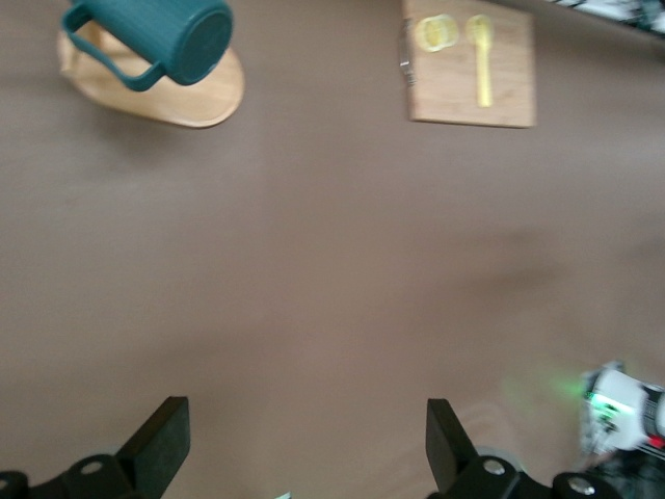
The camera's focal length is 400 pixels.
Are my fingertips within 70 centimetres of the cup at column 181, row 36?
Answer:
Yep
